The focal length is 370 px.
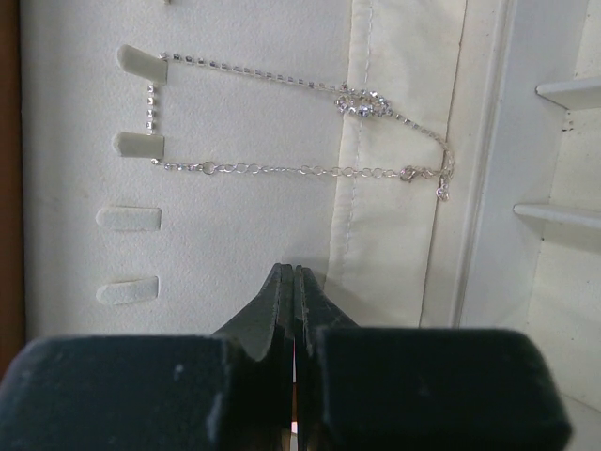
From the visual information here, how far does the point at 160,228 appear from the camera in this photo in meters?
0.142

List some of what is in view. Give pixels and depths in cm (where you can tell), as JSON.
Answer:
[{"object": "thin silver chain necklace", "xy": [283, 170]}, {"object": "small sparkling pendant", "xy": [361, 101], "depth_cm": 14.8}]

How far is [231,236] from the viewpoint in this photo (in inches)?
5.86

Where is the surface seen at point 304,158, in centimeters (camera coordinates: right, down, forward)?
(0.1, -2.8, 14.9)

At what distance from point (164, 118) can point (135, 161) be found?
0.019 meters

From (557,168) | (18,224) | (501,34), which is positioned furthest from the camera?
(557,168)

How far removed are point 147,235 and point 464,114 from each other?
0.456ft

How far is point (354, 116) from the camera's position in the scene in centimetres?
14.9

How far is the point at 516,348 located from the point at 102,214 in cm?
13.7

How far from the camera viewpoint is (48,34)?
0.117 meters

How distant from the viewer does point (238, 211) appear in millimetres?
148

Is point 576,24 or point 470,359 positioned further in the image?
point 576,24

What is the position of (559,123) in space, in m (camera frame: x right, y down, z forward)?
(0.119, -0.048, 0.168)

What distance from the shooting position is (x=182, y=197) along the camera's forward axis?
0.466 feet

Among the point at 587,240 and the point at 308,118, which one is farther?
the point at 587,240

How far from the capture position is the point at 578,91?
0.151 m

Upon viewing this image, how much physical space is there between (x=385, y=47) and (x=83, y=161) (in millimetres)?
123

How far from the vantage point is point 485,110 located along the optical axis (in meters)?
0.151
